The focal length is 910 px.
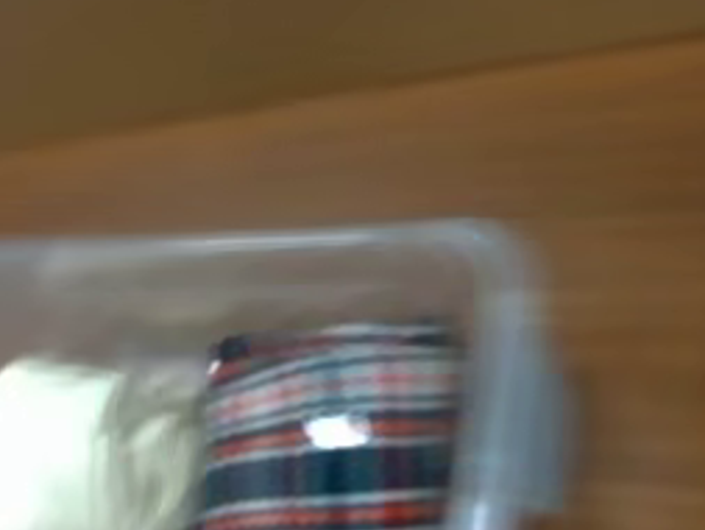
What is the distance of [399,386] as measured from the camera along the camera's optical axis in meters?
0.380

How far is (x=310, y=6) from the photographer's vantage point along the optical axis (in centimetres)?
48.8

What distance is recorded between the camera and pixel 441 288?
1.254ft

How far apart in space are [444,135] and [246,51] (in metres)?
0.129

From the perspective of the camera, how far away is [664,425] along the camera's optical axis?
40.1 cm

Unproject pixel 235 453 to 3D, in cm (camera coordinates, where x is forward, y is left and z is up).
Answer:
(41.5, 5.3, -8.5)

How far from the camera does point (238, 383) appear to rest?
1.406ft

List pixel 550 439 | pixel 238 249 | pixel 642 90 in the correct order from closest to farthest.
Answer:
pixel 238 249 < pixel 550 439 < pixel 642 90

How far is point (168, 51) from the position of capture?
55.0 centimetres

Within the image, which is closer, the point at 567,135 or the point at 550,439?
the point at 550,439

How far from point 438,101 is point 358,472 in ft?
0.797

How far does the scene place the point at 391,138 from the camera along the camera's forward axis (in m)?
0.535

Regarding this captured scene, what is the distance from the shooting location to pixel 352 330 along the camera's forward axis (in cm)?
40.5

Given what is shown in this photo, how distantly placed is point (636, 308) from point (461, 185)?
0.402 feet

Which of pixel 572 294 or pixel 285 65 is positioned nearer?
pixel 572 294

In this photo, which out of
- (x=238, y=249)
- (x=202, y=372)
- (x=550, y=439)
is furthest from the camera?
(x=202, y=372)

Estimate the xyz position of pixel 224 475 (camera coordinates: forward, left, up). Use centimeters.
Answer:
(41.8, 5.8, -9.6)

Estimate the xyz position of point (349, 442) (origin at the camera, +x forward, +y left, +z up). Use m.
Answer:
(0.378, 0.001, -0.073)

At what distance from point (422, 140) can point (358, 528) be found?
24.0 cm

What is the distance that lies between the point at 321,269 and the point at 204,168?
23.5cm

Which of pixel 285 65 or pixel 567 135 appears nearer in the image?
pixel 567 135

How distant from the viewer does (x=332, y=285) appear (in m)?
0.406

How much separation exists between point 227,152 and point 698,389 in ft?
1.092
